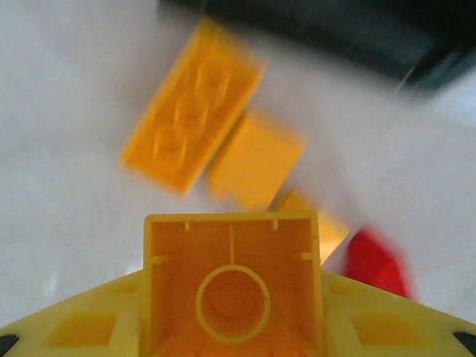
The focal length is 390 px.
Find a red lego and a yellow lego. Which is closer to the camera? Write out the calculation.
Red lego: pixel (371, 264), depth ~ 19.5 cm
Yellow lego: pixel (204, 92), depth ~ 16.0 cm
Depths: 16.0 < 19.5
Closer: yellow lego
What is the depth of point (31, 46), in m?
0.16
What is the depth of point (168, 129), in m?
0.16
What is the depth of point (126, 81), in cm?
17.3
